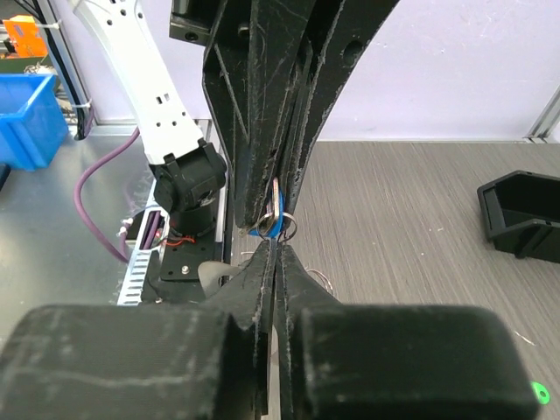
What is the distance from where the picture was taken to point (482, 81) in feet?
2.330

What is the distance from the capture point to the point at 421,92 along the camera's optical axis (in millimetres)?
720

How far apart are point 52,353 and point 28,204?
2.121 ft

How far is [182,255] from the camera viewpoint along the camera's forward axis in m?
0.481

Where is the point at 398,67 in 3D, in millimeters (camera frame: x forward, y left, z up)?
(680, -234, 283)

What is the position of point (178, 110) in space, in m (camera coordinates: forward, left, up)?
(0.401, 0.120, 0.116)

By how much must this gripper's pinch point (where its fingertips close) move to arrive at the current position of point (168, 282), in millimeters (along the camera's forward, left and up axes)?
(308, 148, -79)

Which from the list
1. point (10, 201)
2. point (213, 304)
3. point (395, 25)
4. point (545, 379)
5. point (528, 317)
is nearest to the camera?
point (213, 304)

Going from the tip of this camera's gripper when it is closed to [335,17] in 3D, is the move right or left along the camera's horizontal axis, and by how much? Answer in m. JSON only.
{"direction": "right", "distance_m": 0.020}

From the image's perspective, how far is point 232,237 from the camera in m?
0.521

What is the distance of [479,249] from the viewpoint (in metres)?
0.521

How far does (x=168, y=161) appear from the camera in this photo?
0.400 meters

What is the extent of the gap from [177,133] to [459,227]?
453 millimetres

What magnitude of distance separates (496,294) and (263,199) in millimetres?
461

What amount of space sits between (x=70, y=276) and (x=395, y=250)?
0.462 metres

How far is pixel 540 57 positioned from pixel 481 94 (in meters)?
0.116

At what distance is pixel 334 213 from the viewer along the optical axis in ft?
1.851

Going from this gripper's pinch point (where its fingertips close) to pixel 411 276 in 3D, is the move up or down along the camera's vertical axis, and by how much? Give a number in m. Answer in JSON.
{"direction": "down", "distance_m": 0.077}

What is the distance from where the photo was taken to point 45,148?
608mm

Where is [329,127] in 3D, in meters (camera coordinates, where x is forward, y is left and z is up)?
(0.770, -0.108, 0.185)

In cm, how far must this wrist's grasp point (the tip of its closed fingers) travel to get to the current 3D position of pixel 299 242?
37.1

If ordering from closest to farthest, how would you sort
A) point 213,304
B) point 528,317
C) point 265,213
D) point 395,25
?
point 213,304 → point 265,213 → point 528,317 → point 395,25

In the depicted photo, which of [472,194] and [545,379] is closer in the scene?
[545,379]

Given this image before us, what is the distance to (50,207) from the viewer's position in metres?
0.545

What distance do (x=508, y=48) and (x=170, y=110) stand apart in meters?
0.664

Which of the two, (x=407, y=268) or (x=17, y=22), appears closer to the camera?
(x=407, y=268)

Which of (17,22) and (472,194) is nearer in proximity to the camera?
(472,194)
